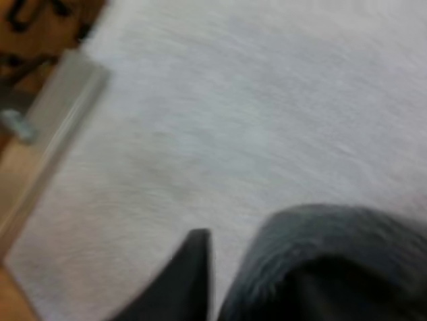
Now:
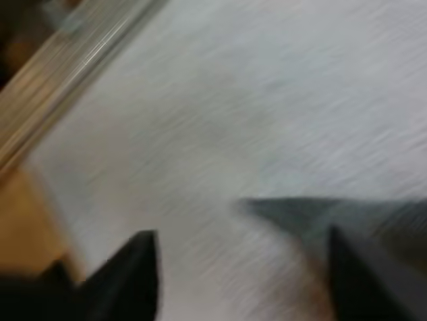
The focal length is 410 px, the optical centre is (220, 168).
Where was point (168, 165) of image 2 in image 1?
[111, 253]
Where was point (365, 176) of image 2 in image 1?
[255, 239]
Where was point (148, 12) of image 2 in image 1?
[79, 124]
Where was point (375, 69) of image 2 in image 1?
[251, 151]
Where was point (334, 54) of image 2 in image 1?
[222, 143]
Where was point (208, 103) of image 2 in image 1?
[135, 195]
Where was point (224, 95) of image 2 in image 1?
[147, 186]
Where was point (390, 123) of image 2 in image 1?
[267, 193]
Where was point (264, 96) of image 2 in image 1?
[177, 184]
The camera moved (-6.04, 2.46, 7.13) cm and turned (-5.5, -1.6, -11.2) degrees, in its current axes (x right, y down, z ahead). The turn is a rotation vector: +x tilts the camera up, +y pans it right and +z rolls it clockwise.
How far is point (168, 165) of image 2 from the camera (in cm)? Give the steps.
Same point in image 1: (111, 253)
Lens distortion: small
Corrected for the turn = (111, 253) rotated by (5.5, 1.6, 11.2) degrees = (114, 191)
Disparity in x = 114 - 168 = -54 px
Pixels from centre = 114 - 220 = -106 px
Depth = (focal length * move right - pixels from centre * move ahead) / disparity = (410 * (-6.04) - (-106) * 7.13) / (-54) = (-2476.4 - (-755.78)) / (-54) = -1720.62 / (-54) = 31.9 cm
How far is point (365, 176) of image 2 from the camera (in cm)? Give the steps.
Same point in image 1: (255, 239)
Lens distortion: small
Corrected for the turn = (255, 239) rotated by (5.5, 1.6, 11.2) degrees = (255, 206)
Disparity in x = 255 - 365 = -110 px
Pixels from centre = 255 - 220 = 35 px
Depth = (focal length * move right - pixels from centre * move ahead) / disparity = (410 * (-6.04) - 35 * 7.13) / (-110) = (-2476.4 - 249.55) / (-110) = -2725.95 / (-110) = 24.8 cm
